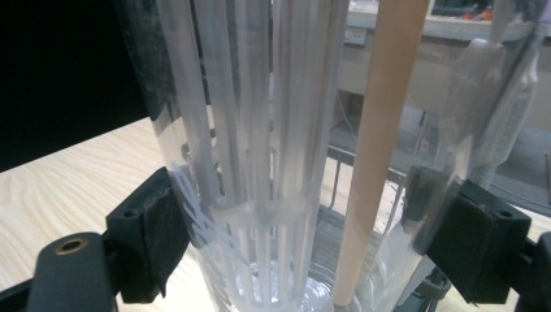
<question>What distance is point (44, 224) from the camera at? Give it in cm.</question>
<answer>30.5 cm</answer>
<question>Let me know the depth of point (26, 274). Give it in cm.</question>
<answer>25.4 cm</answer>
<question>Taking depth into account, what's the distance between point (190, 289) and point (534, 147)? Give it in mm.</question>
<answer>2121 mm</answer>
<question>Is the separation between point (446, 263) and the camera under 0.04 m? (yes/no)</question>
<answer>No</answer>
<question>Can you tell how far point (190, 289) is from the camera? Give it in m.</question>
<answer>0.245 m</answer>
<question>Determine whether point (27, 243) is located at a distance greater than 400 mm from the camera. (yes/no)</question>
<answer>No</answer>
